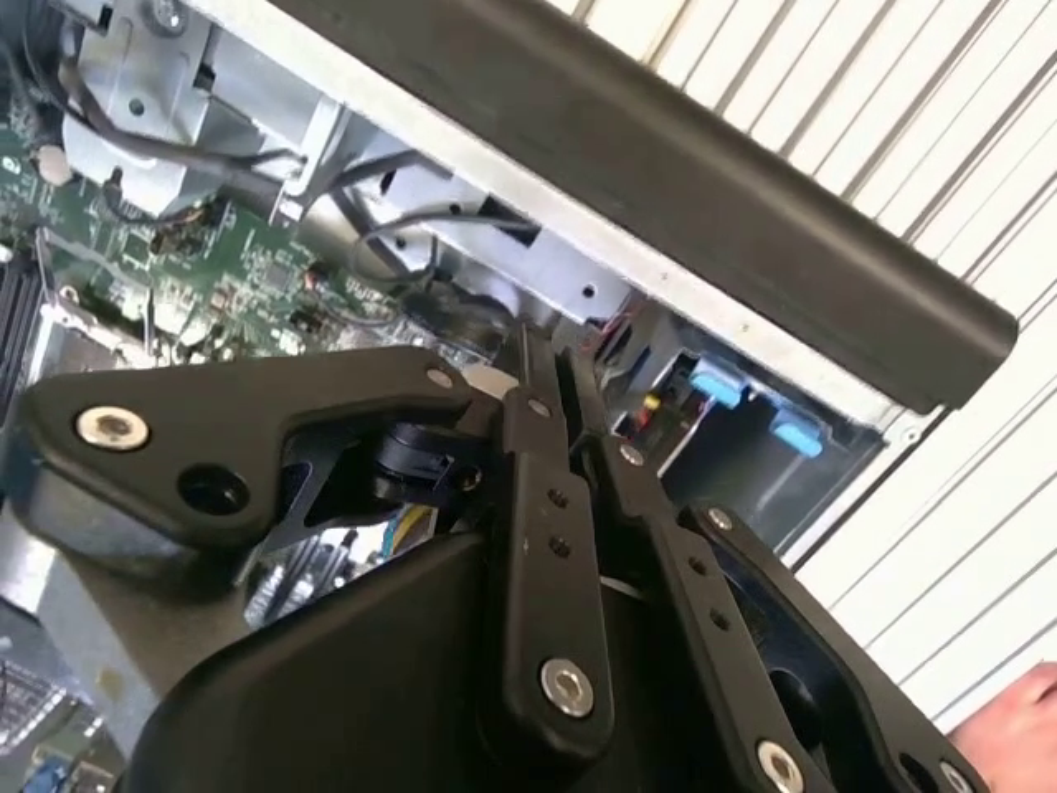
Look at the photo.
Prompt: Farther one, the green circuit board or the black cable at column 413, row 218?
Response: the green circuit board

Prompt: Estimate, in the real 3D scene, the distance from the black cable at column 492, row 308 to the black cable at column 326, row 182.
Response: 135 mm

